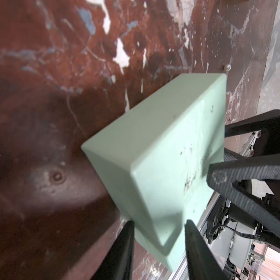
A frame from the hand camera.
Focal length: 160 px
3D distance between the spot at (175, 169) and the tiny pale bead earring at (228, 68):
172 mm.
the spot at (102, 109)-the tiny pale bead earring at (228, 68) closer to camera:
The spot at (102, 109).
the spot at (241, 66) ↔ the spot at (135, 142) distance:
269 mm.
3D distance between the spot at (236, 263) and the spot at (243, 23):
896 mm.
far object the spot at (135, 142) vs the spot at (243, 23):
The spot at (243, 23).
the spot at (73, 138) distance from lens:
75 mm.
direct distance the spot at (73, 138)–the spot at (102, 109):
19 mm.
